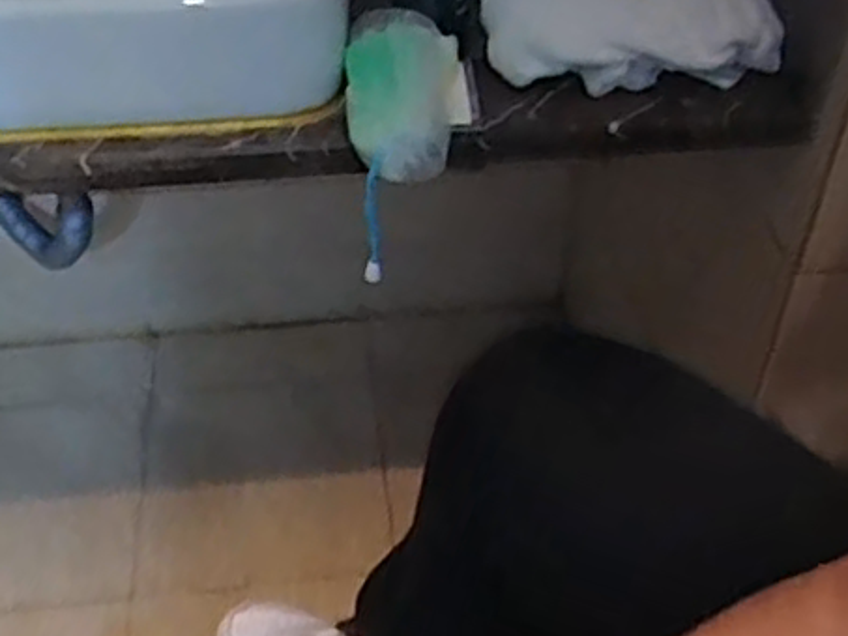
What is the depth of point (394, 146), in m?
0.677
